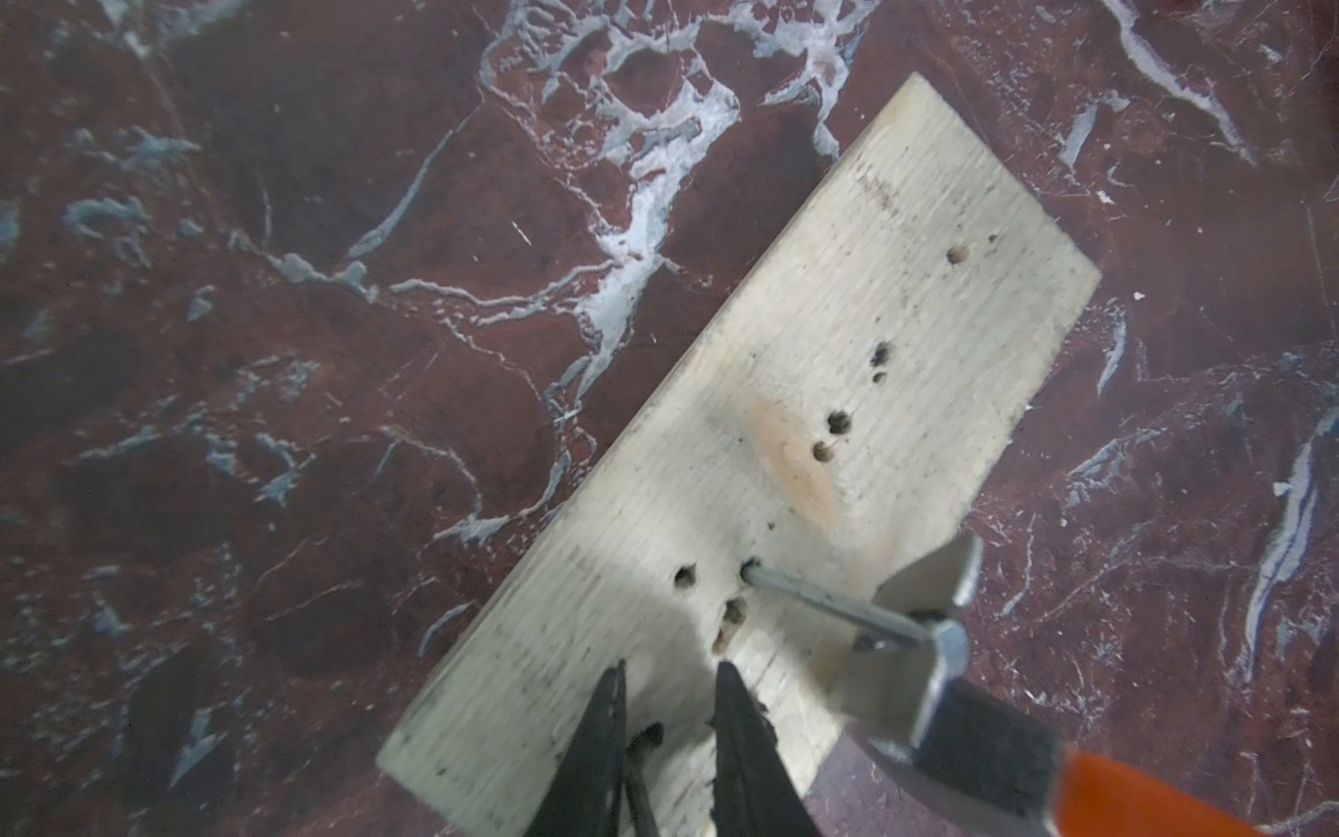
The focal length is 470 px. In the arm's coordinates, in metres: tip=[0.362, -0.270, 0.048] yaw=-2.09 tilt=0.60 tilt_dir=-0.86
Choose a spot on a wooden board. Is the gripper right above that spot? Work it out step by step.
Wooden board: at (708, 489)
Spot straight below the gripper: (662, 669)
Offset right in the image ≈ 0.011 m
Offset up in the image ≈ 0.035 m
Image right, in the arm's axes = (cos(yaw), sin(yaw)) = (cos(-2.09), sin(-2.09)) = (-0.496, -0.868)
Image up, in the arm's axes = (-sin(yaw), cos(yaw)) = (0.868, -0.496)
Move = offset right · image right + offset up · image up = 0.011 · (-0.496, -0.868) + 0.035 · (0.868, -0.496) = (0.025, -0.027) m
Target = tip + move = (0.362, -0.270) + (0.025, -0.027) = (0.387, -0.297) m
Distance to move = √(0.025² + (-0.027)²) = 0.037 m
Lined up (within 0.02 m)? 0.037 ≥ 0.02, so no
